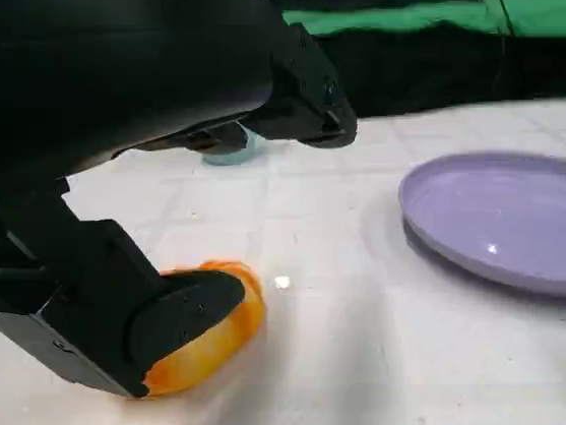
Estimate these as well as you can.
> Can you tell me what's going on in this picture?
A black gripper is over a white tiled surface with an orange and yellow object near its jaws and a purple plate off to the right.
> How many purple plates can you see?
Just one
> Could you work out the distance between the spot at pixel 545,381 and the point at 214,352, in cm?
About 17.5 cm.
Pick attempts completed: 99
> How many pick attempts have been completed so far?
So far, 99 pick attempts have been completed.
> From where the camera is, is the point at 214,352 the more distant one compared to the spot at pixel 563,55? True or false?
False.
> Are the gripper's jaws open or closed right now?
They are open
